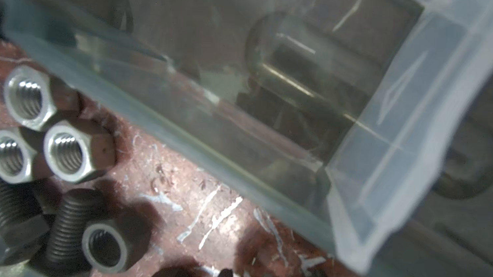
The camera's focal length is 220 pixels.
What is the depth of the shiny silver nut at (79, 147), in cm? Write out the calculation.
Physical span ≈ 2.5 cm
Edge pixels: (75, 119), (84, 181)
Apparent span = √((84 − 75)² + (181 − 119)²) = 63 px
Depth = focal length × physical span ÷ apparent span = 220 × 2.5 ÷ 63 = 8.7 cm
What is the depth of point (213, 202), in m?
0.10
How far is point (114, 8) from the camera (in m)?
0.09
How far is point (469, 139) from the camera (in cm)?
7.7
